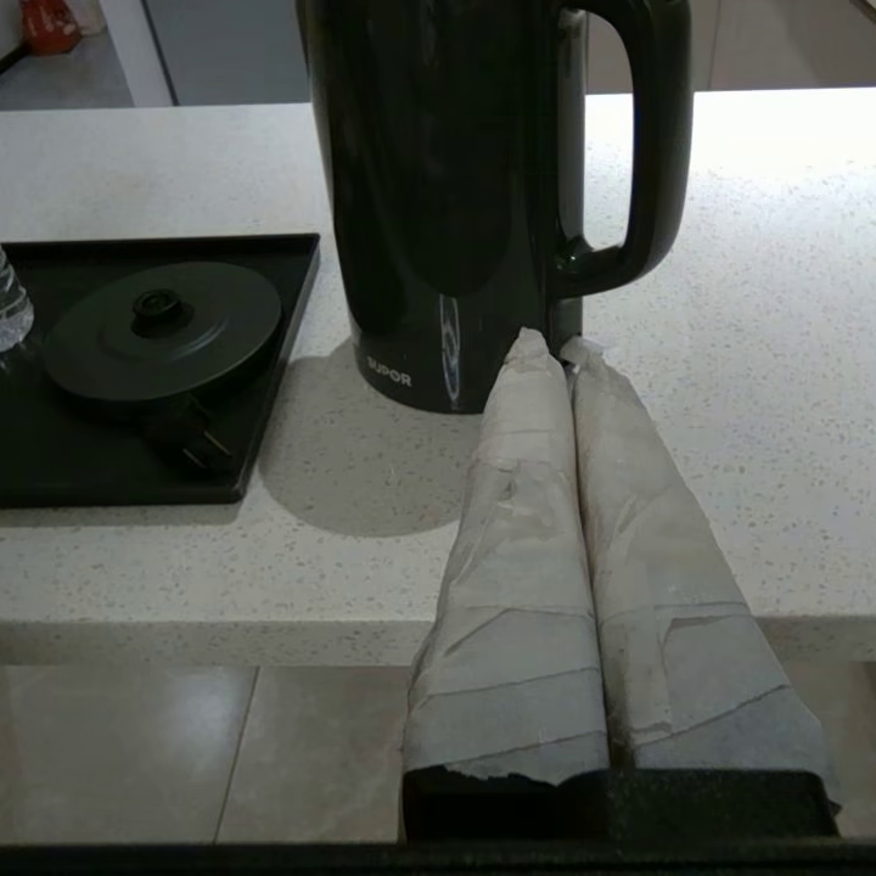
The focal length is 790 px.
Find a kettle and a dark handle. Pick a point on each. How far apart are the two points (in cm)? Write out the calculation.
Kettle: pixel (445, 77), depth ≈ 31.1 cm
Dark handle: pixel (587, 265), depth ≈ 37.5 cm
Gap across the image ≈ 8.8 cm
Depth gap = 37.5 - 31.1 = 6.4 cm
Distance = sqrt(gap across the image^2 + depth gap^2) = sqrt(8.8^2 + 6.4^2) = 10.9 cm
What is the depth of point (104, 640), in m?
0.35
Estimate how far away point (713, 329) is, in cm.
47.9
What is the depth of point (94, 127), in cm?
71.0
